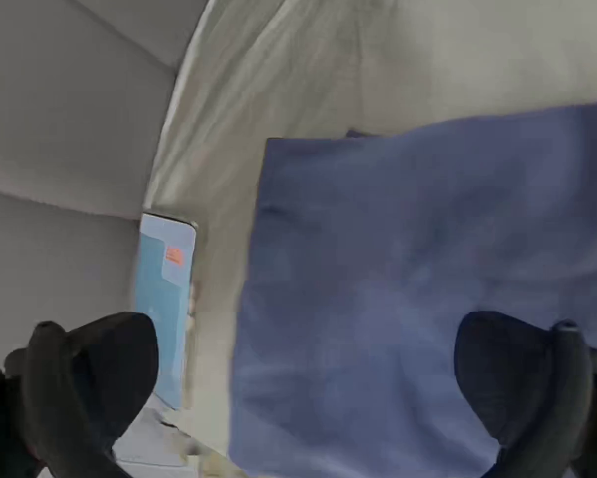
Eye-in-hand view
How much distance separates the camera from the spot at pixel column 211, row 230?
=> About 202mm
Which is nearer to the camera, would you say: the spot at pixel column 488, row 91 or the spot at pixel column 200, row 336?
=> The spot at pixel column 488, row 91
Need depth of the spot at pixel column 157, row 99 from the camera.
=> About 229mm
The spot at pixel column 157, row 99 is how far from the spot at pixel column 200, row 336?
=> About 220mm
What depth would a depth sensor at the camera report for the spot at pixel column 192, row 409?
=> About 207mm
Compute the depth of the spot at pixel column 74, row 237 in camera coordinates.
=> About 186mm
